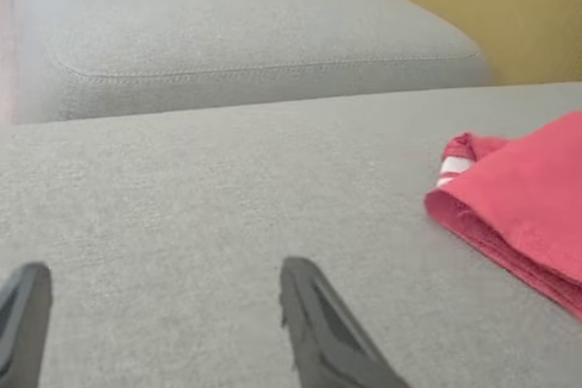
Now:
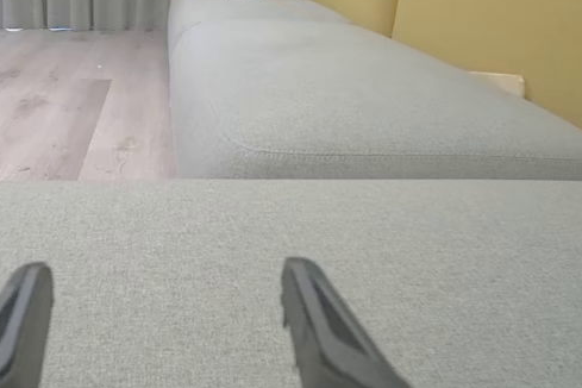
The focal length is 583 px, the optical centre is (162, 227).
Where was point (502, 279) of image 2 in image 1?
[374, 253]
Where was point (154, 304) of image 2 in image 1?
out of view
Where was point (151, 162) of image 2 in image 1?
[2, 85]
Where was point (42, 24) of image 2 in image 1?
out of view
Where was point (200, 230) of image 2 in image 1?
out of view
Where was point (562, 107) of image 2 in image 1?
out of view
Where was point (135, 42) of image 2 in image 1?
out of view
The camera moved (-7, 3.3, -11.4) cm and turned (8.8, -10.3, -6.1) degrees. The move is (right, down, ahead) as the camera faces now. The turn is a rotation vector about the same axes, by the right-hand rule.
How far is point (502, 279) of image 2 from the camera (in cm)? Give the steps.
In image 1: (374, 253)
Lens distortion: small
With the camera's turn undone = (374, 253) rotated by (-8.8, 10.3, 6.1) degrees = (500, 382)
Parallax in y = 382 - 279 = 103 px
Pixels from centre = 382 - 227 = 155 px
Depth = (focal length × move down - pixels from centre × move ahead) / parallax = (583 × 3.3 - 155 × (-11.4)) / 103 = (1923.9 - (-1767)) / 103 = 3690.9 / 103 = 35.8 cm
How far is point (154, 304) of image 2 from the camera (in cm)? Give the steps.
In image 1: out of view, so can't triangulate
Estimated depth ≈ 33.5 cm
